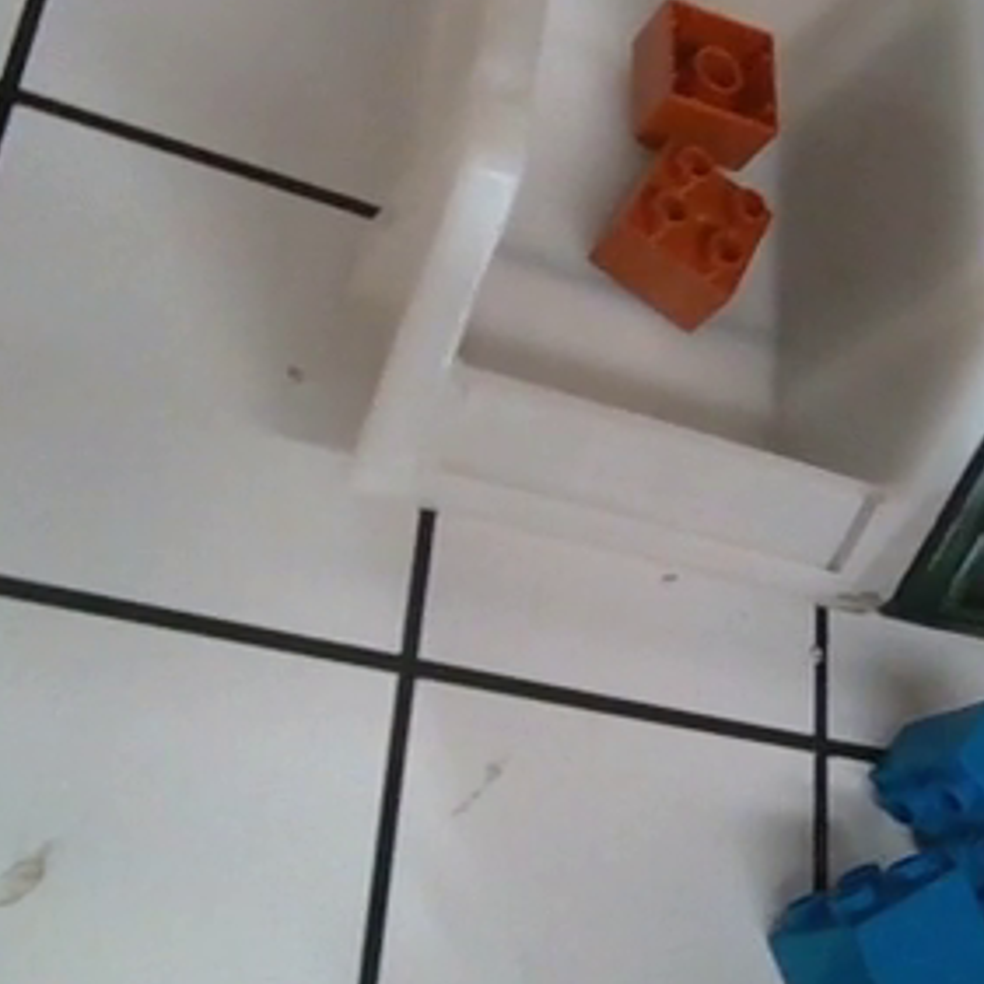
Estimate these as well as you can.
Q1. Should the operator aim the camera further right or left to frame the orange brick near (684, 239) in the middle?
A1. right

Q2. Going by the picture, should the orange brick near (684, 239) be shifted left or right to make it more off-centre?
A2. right

